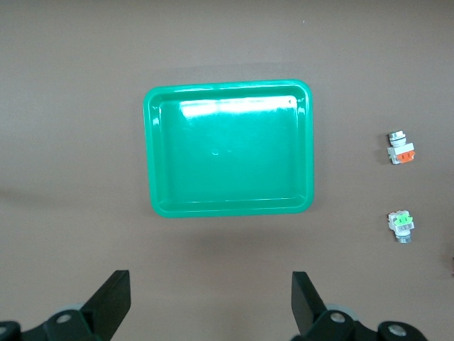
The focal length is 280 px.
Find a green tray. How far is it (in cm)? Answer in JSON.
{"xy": [230, 145], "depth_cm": 56.9}
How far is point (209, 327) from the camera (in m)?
0.622
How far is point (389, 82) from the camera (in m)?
0.544
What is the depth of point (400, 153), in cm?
53.4
